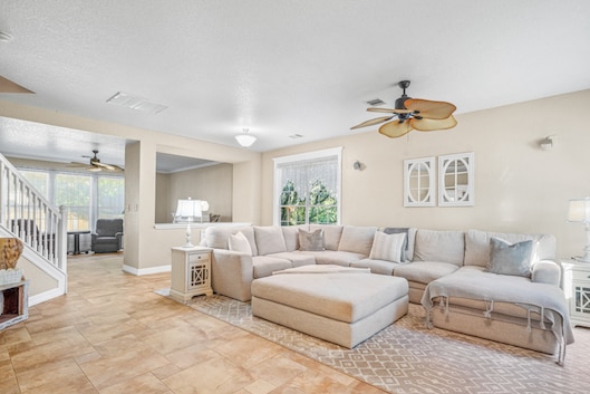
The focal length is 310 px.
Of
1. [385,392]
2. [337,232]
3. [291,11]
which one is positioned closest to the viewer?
[385,392]

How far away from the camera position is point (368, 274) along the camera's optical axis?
3631 millimetres

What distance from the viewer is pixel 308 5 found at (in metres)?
2.24

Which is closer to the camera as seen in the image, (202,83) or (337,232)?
(202,83)

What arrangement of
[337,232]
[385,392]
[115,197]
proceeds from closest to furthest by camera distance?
[385,392], [337,232], [115,197]

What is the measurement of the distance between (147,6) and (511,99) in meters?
4.32

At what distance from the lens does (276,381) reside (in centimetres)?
210

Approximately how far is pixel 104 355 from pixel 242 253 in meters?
1.85

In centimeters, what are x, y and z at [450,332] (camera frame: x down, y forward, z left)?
(134, 301, -154)

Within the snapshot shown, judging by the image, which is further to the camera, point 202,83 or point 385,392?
point 202,83

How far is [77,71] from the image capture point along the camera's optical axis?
3.34 m

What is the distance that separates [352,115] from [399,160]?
4.00ft

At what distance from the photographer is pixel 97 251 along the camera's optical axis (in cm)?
827

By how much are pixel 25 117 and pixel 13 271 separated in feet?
7.89

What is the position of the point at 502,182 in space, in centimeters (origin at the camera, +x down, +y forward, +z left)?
(-20, 424, -288)

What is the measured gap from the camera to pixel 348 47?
2808mm

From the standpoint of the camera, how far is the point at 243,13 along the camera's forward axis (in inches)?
92.5

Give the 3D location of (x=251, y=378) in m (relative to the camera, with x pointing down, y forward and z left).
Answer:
(1.29, 2.13, 0.31)

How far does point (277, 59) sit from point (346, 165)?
3.35 meters

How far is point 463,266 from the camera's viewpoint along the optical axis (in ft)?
13.4

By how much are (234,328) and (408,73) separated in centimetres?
322

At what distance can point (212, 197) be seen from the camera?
914cm
